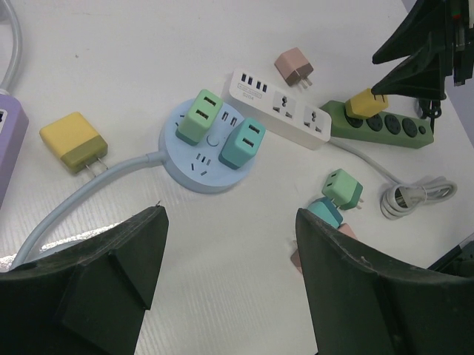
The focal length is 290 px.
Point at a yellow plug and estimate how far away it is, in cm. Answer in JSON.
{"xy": [366, 103], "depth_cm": 40.0}
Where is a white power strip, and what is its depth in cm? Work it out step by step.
Location: (300, 122)
Edge pixels: (226, 84), (329, 138)
Size in pixels = √((329 - 226)² + (138 - 84)²) = 116 px
Physical size ≈ 15.7 cm
Depth = focal length · physical size / size in pixels = 290 · 15.7 / 116 = 39.2 cm
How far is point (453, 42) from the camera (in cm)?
25.6
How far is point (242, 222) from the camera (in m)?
0.341
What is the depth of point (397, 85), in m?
0.343
